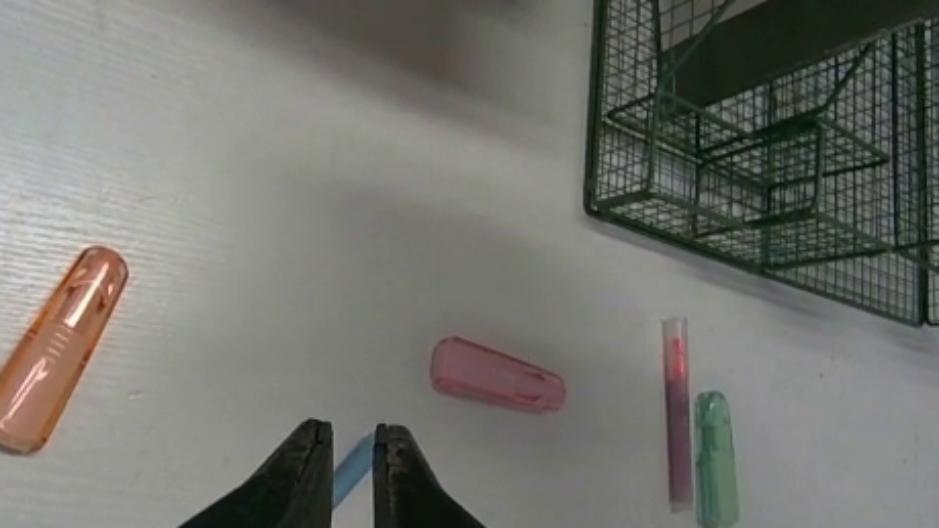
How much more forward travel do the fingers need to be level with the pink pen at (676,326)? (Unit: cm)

24.9

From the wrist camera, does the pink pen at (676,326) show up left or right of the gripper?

right

